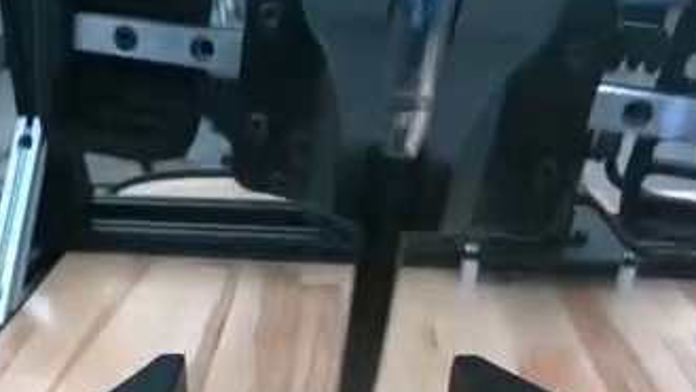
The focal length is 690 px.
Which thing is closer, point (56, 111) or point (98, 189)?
point (56, 111)

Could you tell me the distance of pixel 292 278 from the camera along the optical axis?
0.505 metres

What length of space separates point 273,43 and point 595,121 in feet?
0.237

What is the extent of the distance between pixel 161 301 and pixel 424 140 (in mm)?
367

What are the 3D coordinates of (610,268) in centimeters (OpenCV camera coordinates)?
(18.4, 5.3, 51.7)

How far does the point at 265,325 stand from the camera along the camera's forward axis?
0.442 m

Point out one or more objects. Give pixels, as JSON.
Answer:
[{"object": "brush", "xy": [369, 384]}]

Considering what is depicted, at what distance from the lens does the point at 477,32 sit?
0.147 metres

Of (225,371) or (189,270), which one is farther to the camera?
(189,270)

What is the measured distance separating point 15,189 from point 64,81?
33.7 cm

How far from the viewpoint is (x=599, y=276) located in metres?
0.523

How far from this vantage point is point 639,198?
6.93 inches

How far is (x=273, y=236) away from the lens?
536mm

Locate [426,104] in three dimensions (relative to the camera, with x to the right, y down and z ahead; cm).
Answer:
(1.4, -1.7, 13.7)

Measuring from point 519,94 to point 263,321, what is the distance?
0.319 meters

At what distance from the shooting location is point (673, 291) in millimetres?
510

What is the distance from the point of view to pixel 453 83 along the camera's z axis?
0.141 meters

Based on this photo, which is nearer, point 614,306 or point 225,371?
point 225,371
